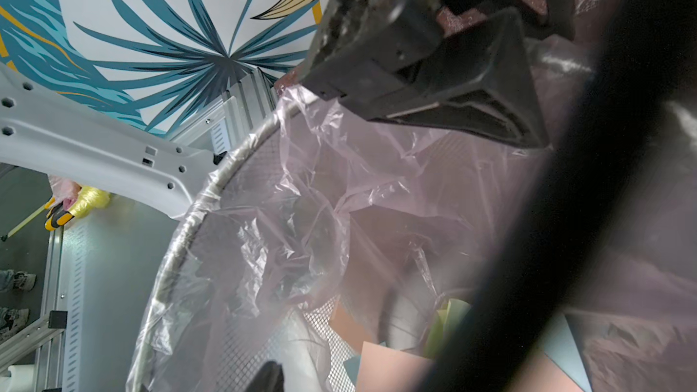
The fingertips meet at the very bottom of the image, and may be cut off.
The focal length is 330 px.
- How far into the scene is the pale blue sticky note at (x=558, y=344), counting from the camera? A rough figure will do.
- roughly 0.21 metres
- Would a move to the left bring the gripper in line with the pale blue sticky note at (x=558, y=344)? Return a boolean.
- false
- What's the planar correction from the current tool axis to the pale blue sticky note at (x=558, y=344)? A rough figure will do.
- right: 0.13 metres and down: 0.09 metres
